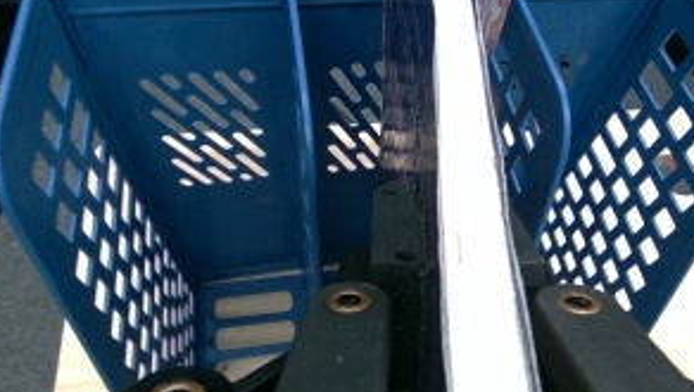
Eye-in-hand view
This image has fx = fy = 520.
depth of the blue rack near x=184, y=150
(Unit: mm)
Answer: 273
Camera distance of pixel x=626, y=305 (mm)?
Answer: 279
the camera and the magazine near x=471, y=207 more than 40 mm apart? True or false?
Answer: True
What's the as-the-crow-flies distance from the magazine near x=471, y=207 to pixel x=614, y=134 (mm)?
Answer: 234
